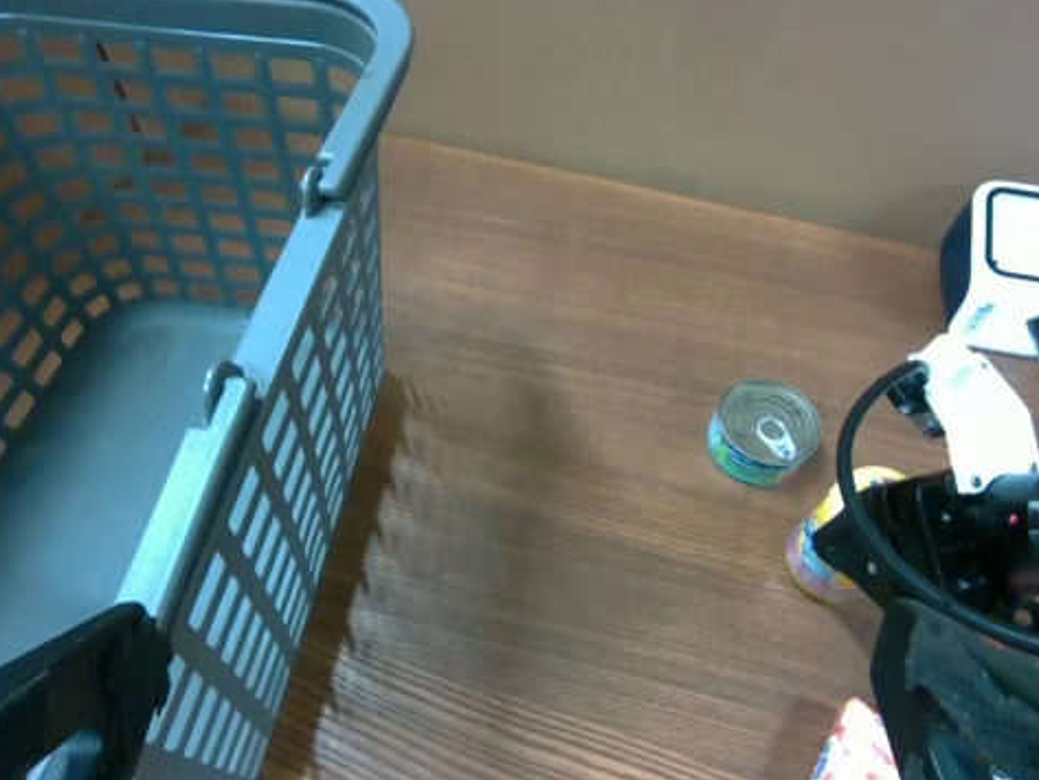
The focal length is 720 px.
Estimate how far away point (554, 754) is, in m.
0.41
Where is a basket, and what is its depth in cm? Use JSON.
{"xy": [95, 152], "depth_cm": 46.1}
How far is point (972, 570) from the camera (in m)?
0.33
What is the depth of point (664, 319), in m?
0.61
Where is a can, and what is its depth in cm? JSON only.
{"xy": [765, 427], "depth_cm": 51.1}
